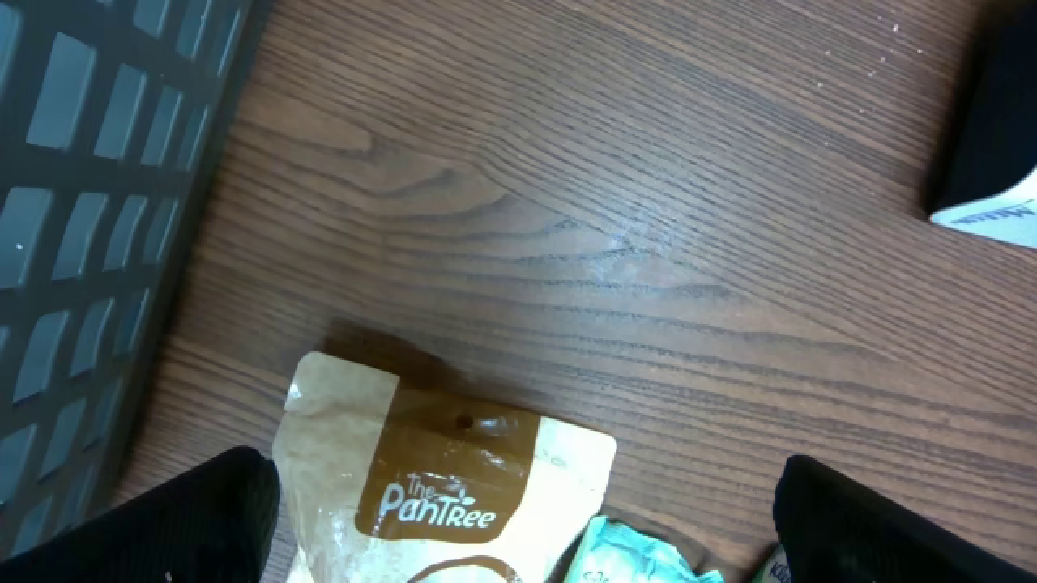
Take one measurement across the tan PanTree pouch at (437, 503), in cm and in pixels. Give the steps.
Real size: about 14.1 cm
Edge pixels: (276, 458), (571, 541)
Apparent size = sqrt((571 - 276)^2 + (541 - 458)^2) = 306 px
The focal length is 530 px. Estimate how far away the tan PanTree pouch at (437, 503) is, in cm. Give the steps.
Distance from the camera = focal length * real size / apparent size = 530 * 14.1 / 306 = 24.4 cm
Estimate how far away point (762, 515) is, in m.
0.274
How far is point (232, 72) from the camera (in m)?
0.205
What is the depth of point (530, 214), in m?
0.251
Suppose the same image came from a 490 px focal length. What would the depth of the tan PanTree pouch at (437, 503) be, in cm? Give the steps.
Distance from the camera = focal length * real size / apparent size = 490 * 14.1 / 306 = 22.6 cm
